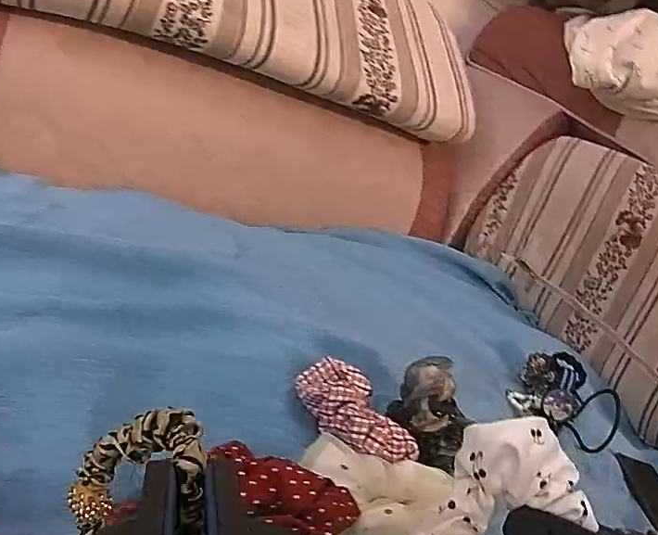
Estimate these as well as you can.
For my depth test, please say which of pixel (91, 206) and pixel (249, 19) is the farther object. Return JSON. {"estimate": "pixel (249, 19)"}
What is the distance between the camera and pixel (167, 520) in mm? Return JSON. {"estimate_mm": 90}
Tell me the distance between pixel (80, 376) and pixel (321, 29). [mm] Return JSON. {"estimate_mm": 551}
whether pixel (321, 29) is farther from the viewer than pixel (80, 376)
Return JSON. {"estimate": true}
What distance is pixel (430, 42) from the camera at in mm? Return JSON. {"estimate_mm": 850}
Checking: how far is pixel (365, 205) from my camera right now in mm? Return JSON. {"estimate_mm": 830}
